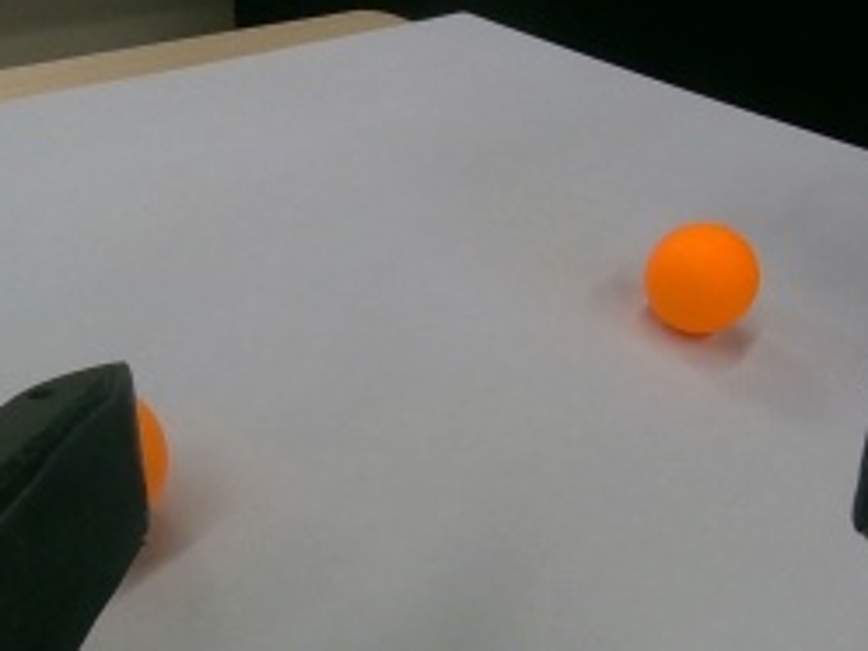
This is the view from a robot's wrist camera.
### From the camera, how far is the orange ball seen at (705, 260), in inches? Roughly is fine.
10 inches

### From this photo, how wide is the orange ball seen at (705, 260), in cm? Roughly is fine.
4 centimeters

